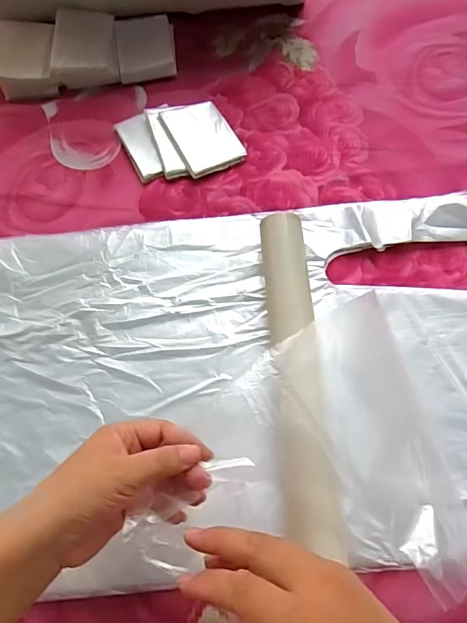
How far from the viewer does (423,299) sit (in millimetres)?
406

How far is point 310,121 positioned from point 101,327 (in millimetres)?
310

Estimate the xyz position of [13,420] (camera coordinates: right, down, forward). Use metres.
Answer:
(-0.191, 0.095, 0.387)

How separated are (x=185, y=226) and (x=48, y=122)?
210mm

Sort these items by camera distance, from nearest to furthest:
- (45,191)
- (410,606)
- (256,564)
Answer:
(256,564), (410,606), (45,191)

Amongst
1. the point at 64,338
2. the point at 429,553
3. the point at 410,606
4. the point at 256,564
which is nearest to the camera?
the point at 256,564

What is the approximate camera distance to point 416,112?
0.485 m

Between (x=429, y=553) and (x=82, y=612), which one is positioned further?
(x=82, y=612)

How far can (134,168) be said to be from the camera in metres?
0.467

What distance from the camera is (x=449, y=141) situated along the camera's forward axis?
1.534 feet

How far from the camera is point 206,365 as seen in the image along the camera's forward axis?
0.395 metres

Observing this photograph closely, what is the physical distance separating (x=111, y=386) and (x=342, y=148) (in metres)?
0.333

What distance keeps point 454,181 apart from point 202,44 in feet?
1.069

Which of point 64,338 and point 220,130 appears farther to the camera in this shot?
point 220,130

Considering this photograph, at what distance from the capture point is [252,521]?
0.353 m

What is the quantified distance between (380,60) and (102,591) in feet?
1.940

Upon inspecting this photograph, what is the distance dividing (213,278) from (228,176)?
116 mm

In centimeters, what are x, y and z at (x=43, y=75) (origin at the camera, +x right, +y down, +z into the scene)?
(-20.9, -25.9, 49.2)

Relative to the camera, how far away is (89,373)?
0.396m

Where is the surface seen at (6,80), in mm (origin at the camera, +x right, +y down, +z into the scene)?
(-250, -255, 493)

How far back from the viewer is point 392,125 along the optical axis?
1.564 ft

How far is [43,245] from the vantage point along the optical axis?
0.443 metres

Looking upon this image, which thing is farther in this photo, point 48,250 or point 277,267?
point 48,250
